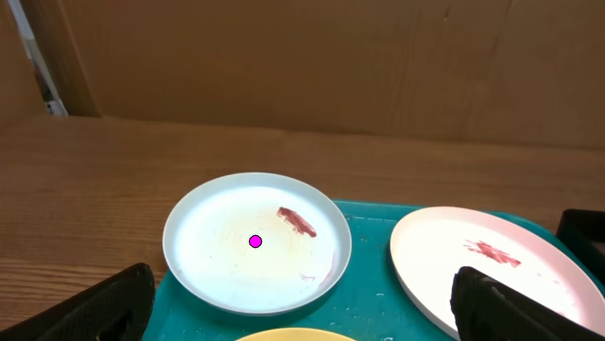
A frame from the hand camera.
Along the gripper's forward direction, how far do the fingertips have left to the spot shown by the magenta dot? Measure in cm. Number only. 18.5
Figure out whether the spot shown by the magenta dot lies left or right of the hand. left
